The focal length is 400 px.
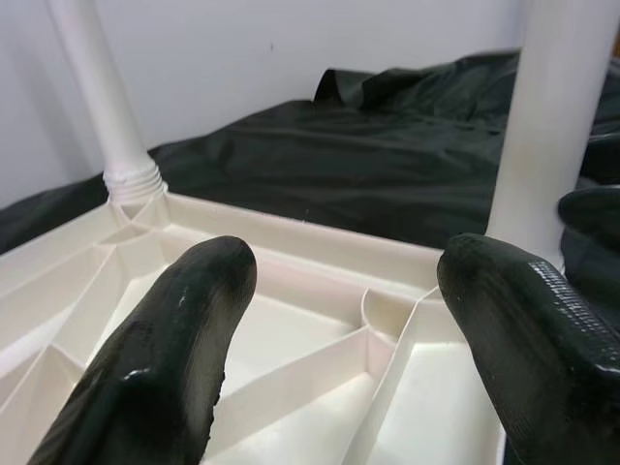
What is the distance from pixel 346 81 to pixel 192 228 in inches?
21.39

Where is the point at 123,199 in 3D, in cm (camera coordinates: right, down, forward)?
(-15.3, -2.6, 31.4)

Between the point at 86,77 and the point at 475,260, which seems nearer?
the point at 475,260

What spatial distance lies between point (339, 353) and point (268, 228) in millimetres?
116

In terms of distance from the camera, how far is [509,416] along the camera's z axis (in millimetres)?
71

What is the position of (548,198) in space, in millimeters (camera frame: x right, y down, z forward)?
(116, -17, 195)

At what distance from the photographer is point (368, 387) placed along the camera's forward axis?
202mm

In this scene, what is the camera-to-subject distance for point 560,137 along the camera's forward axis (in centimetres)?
18.1

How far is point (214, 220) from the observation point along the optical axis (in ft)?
1.031

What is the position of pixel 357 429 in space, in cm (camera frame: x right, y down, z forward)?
(1.9, 8.5, 16.9)

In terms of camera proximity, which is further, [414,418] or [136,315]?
[414,418]

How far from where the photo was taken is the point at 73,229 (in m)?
0.300

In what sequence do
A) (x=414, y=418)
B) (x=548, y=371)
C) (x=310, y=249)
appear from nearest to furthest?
(x=548, y=371) < (x=414, y=418) < (x=310, y=249)

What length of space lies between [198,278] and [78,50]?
11.22 inches

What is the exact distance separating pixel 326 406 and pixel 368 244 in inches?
3.89

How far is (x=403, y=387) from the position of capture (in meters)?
0.191

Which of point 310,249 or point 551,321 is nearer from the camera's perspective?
point 551,321

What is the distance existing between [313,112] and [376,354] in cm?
61.0

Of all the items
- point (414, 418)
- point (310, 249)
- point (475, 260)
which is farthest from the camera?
point (310, 249)

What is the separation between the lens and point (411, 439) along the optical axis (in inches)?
6.67

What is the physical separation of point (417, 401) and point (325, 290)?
8.4 cm

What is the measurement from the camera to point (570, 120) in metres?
0.177

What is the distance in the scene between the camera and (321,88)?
78.9 cm
